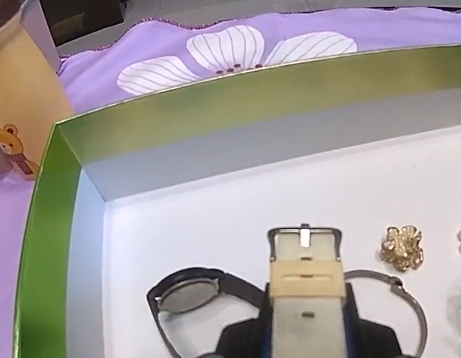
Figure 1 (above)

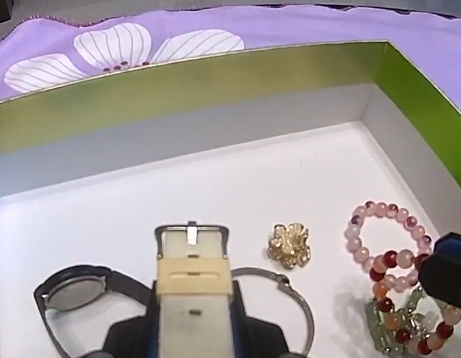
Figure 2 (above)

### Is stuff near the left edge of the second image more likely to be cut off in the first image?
no

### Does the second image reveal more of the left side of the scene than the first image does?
no

